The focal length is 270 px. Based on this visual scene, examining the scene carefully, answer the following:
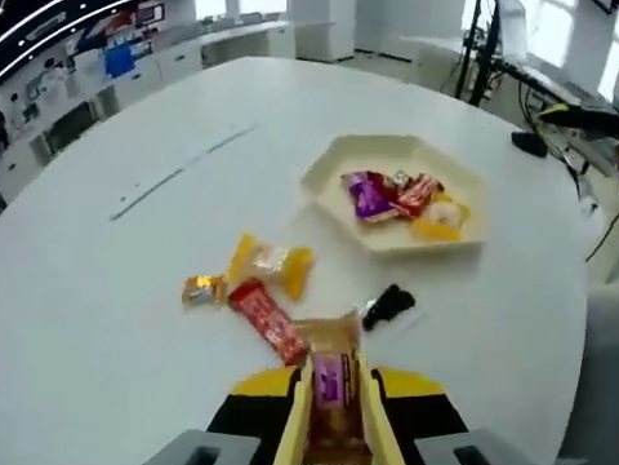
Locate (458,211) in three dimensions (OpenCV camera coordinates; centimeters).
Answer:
(15.9, -2.5, 26.2)

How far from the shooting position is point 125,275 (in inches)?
9.99

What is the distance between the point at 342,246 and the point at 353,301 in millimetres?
62

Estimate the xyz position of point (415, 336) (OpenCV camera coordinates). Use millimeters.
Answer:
(86, 85, 200)

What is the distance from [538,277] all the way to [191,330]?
363 millimetres

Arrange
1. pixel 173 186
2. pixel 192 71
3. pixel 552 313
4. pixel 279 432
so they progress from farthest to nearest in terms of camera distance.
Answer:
pixel 192 71
pixel 173 186
pixel 552 313
pixel 279 432

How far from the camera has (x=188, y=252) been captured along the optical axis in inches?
10.64

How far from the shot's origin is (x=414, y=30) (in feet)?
10.773

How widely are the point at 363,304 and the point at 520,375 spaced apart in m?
0.163

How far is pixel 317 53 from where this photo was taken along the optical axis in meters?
3.546

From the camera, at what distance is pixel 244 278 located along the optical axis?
229 millimetres

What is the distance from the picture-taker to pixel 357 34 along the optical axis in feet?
12.629

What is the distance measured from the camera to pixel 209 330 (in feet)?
0.697

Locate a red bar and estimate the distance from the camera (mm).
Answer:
(268,320), 201 mm

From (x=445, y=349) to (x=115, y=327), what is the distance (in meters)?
0.311

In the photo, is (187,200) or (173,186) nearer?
(187,200)

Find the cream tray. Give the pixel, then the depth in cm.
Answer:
(462, 242), 22.3 cm

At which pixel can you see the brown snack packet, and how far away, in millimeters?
(332, 389), 97 millimeters

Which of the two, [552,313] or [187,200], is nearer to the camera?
[552,313]

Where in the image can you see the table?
[81,286]

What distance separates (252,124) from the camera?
463mm
